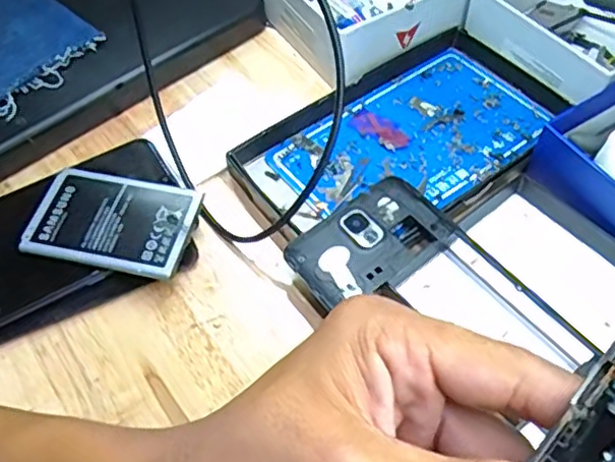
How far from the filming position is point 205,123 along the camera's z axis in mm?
402

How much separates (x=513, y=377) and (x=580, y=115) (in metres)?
0.212

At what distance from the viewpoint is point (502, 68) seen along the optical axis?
15.93 inches

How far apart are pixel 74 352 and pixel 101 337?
1.3cm

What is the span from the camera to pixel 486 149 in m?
0.358

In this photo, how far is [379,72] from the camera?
391mm

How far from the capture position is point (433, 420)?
0.607 feet

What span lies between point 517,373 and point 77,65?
1.070 feet

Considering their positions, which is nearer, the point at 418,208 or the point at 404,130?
the point at 418,208

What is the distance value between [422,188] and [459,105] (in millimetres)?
70

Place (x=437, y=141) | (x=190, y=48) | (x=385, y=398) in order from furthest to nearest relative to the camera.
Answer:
(x=190, y=48) → (x=437, y=141) → (x=385, y=398)

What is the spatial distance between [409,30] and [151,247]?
0.672ft

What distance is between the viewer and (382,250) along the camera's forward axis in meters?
0.303

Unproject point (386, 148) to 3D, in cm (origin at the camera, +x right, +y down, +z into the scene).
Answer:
(4.4, -4.6, 36.0)

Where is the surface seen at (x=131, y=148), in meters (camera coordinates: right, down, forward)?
(-0.100, -0.047, 0.366)

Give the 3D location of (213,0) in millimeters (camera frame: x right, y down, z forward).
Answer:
(-68, -167, 463)

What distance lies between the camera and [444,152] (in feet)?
1.174

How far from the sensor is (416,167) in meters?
0.351

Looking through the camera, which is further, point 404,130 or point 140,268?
point 404,130

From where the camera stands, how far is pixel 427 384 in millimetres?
176

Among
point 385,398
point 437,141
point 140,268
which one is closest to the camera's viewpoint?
point 385,398

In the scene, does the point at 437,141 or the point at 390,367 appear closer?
the point at 390,367

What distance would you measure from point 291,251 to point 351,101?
0.118 metres
